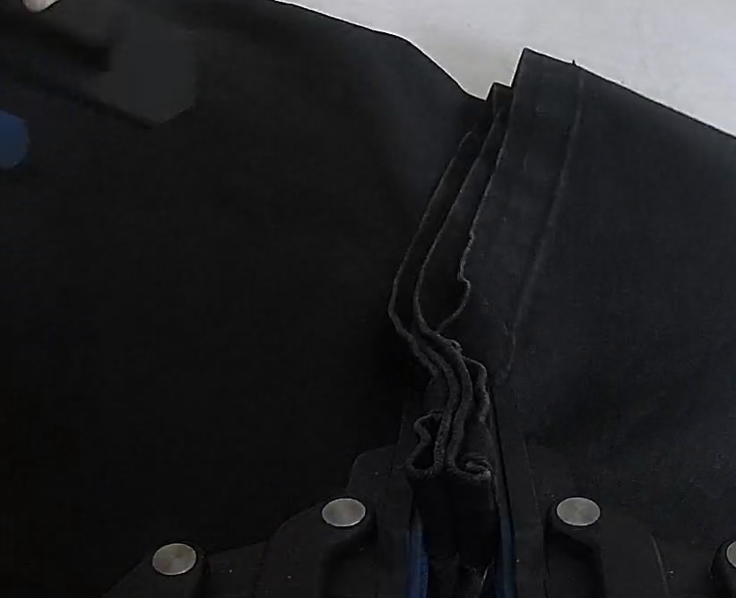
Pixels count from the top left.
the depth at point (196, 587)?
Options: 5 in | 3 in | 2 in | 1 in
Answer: 3 in
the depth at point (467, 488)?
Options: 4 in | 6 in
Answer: 4 in
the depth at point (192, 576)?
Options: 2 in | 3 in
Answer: 3 in
